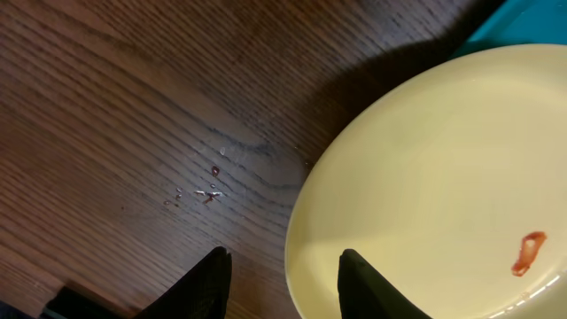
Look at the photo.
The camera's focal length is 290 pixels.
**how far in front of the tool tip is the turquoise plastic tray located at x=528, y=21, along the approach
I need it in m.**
0.075 meters

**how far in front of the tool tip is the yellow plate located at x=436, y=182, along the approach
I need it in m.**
0.059 meters

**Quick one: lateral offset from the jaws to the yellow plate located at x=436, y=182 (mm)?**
80 millimeters to the right

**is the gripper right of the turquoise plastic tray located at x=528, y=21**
No

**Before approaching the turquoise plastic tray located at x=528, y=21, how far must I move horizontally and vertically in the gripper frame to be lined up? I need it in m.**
0.112 meters to the right, 0.072 meters up

